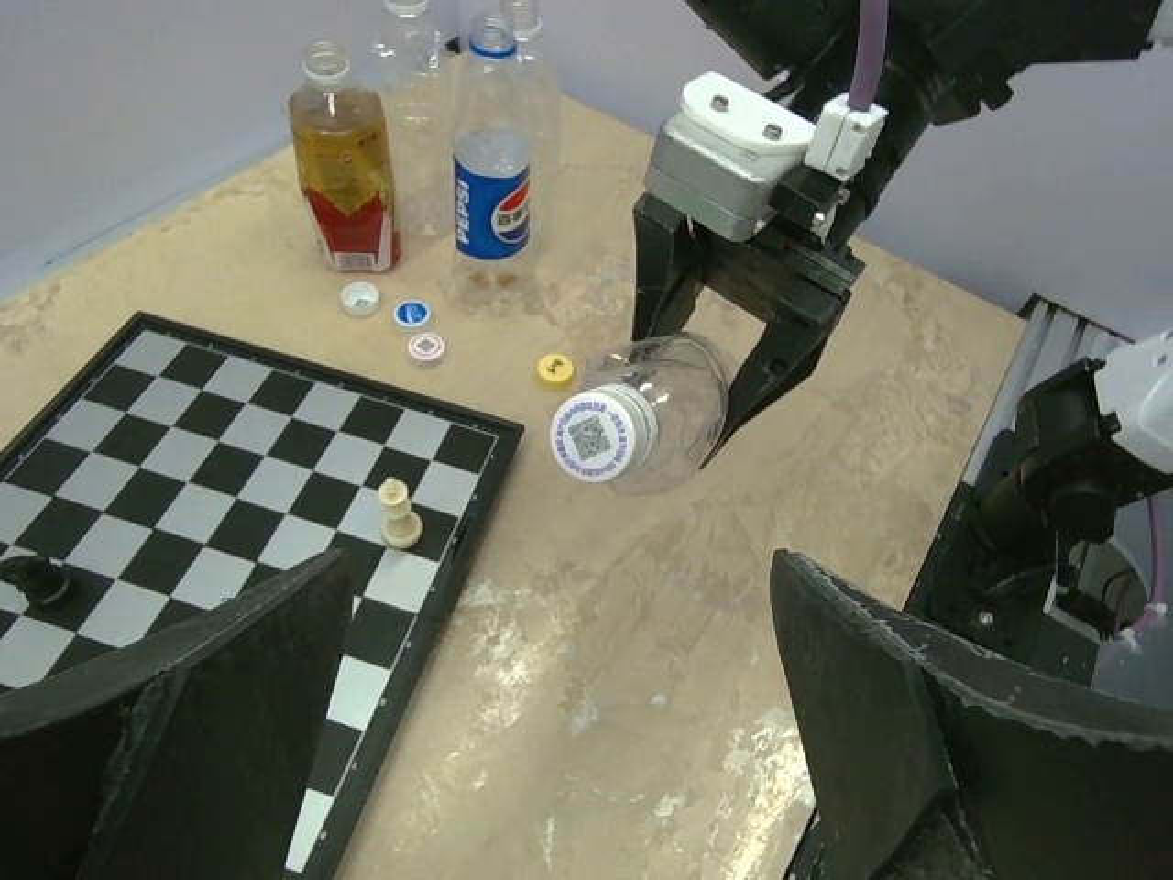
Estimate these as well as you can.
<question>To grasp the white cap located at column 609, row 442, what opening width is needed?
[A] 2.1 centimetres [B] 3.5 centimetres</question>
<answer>[B]</answer>
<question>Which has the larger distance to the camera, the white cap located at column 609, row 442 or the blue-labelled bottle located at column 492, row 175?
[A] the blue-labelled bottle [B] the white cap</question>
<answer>[A]</answer>
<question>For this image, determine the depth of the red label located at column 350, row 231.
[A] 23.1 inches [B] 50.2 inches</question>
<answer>[A]</answer>
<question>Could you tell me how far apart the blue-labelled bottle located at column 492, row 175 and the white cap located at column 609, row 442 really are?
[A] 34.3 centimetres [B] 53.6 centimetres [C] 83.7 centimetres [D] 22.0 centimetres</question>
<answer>[A]</answer>
